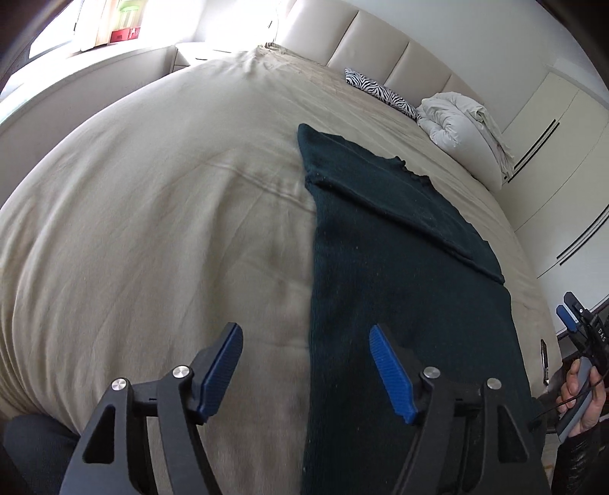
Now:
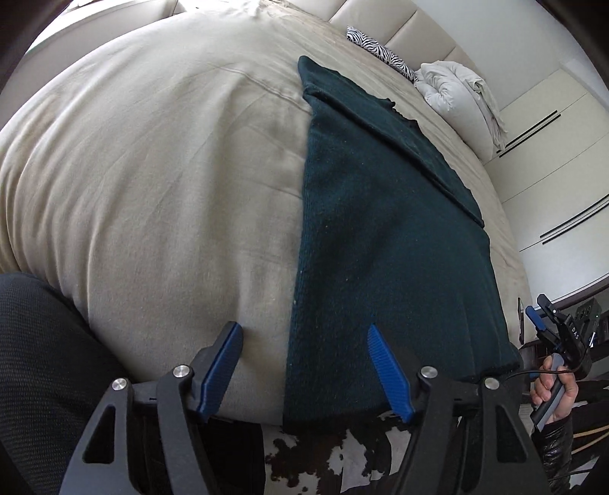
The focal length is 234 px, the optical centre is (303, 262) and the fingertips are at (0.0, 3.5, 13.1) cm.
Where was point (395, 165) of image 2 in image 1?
[412, 255]
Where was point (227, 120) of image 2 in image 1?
[216, 256]
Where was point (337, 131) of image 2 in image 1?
[347, 235]
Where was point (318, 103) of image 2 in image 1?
[323, 198]
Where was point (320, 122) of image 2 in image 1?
[326, 230]
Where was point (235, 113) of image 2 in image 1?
[224, 241]
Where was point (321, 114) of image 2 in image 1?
[327, 217]
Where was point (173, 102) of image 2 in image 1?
[152, 233]
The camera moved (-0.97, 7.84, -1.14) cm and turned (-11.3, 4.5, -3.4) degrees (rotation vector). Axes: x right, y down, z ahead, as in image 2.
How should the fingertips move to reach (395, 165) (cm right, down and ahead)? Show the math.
Same point in image 1: (412, 255)
Lens distortion: too large to triangulate
Depth ≈ 28.6 cm
Right of the camera ≈ 12.8 cm
Down from the camera ≈ -13.6 cm
From the fingertips = (right, down, depth) − fingertips = (12.8, -13.6, 28.6) − (0.0, 3.5, 13.1) = (12.8, -17.1, 15.5) cm
Would closing now pinch that exact spot? no
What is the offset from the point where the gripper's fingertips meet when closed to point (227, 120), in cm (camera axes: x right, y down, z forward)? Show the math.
Same point in image 1: (216, 256)
Lens distortion: too large to triangulate
Depth ≈ 15.9 cm
Right of the camera ≈ -6.3 cm
Down from the camera ≈ -11.8 cm
From the fingertips = (right, down, depth) − fingertips = (-6.3, -11.8, 15.9) − (0.0, 3.5, 13.1) = (-6.3, -15.3, 2.8) cm
Would closing now pinch that exact spot? no
